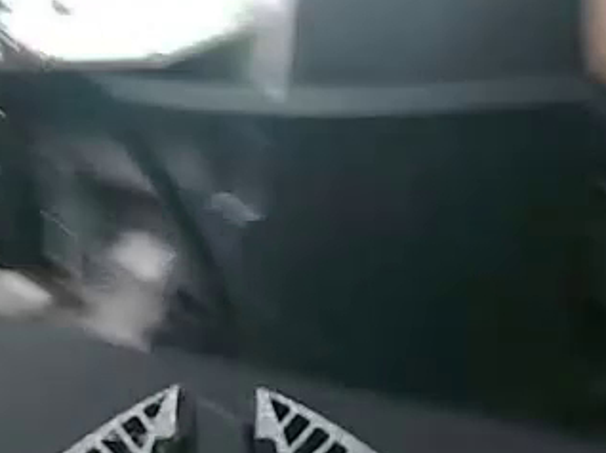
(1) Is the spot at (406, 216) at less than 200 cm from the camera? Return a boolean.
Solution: true
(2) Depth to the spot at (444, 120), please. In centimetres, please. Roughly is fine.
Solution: Roughly 76 cm.
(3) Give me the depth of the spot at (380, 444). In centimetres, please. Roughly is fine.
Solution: I'd say 53 cm.
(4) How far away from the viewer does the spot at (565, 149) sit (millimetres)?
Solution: Estimated at 764 mm.
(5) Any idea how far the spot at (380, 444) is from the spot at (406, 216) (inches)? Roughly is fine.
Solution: Around 12 in, point to point.
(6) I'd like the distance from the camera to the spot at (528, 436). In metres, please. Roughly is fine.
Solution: It's 0.52 m away.
